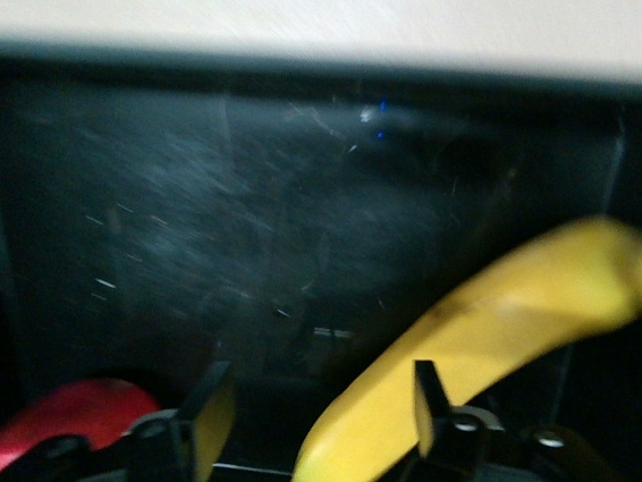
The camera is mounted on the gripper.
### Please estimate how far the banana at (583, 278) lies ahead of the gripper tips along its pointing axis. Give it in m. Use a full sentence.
Ignoring sideways offset, the banana at (583, 278) is ahead of the fingertips along the gripper's pointing direction by 0.008 m.

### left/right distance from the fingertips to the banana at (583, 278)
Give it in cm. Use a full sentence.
With respect to the gripper tips, the lateral displacement of the banana at (583, 278) is 10.0 cm to the right.

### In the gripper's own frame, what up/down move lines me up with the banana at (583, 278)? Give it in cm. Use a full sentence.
In the gripper frame, the vertical correction needed to align with the banana at (583, 278) is 3.7 cm up.

